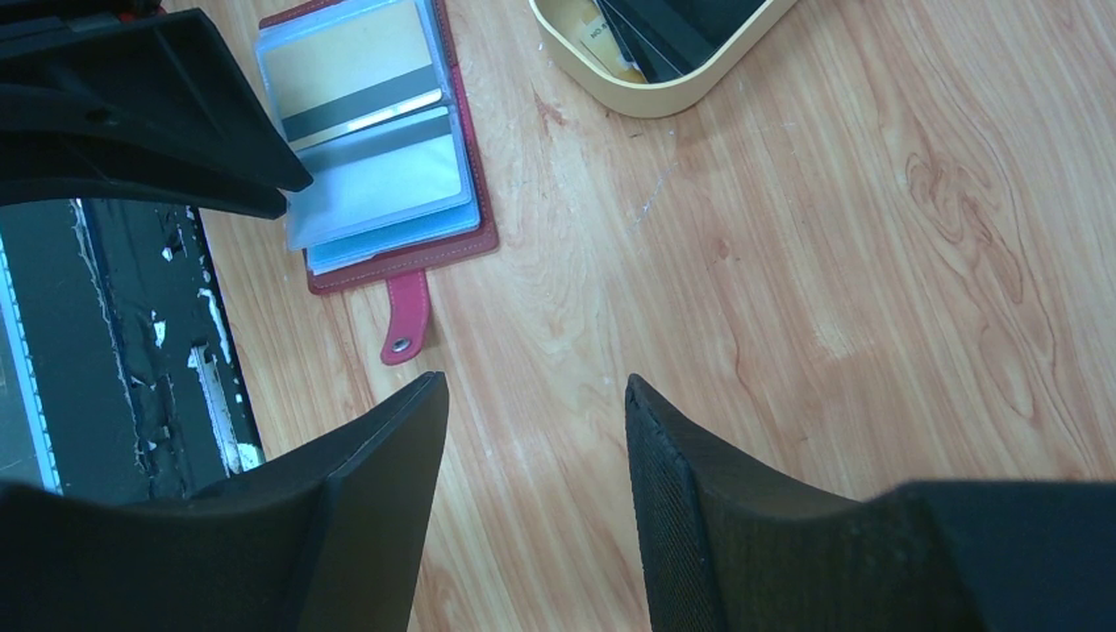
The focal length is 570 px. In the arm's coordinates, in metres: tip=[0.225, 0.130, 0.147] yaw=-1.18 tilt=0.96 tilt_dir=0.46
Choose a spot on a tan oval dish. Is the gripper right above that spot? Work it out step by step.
Tan oval dish: pixel (637, 99)
Going straight down, the gripper lands at: (568, 375)
Gap right in the image ≈ 0.035 m
Gap up in the image ≈ 0.124 m
Image right, in the arm's axes = (cos(yaw), sin(yaw)) = (cos(-1.18), sin(-1.18)) = (0.381, -0.925)
Image up, in the arm's axes = (-sin(yaw), cos(yaw)) = (0.925, 0.381)
Move = gap right × image right + gap up × image up = 0.035 × (0.381, -0.925) + 0.124 × (0.925, 0.381) = (0.128, 0.015) m
Goal = tip + move = (0.225, 0.130) + (0.128, 0.015) = (0.353, 0.145) m
Length of the move = √(0.128² + 0.015²) = 0.129 m
Lined up (within 0.02 m)? 0.129 ≥ 0.02, so no
